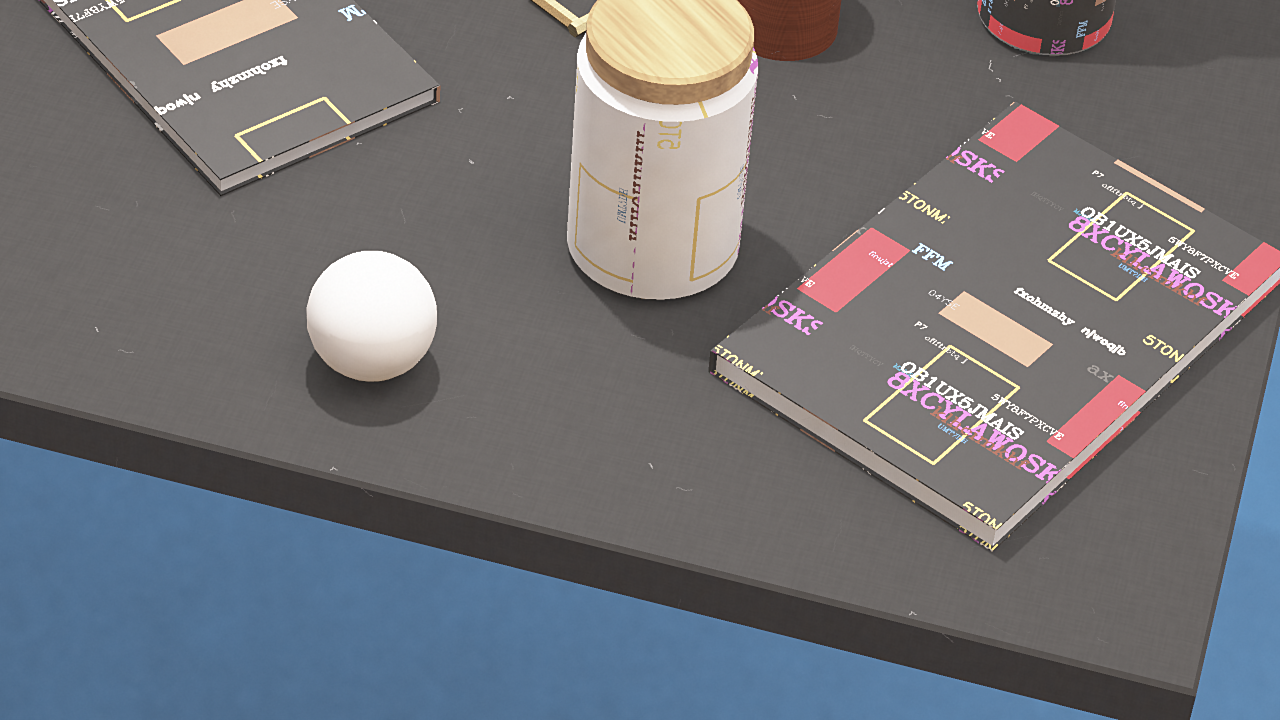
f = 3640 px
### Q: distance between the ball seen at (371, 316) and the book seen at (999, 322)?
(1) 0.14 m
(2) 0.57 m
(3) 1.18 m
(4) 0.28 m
4

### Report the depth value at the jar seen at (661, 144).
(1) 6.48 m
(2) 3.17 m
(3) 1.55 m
3

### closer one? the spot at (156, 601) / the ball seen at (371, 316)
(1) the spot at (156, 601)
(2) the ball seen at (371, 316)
2

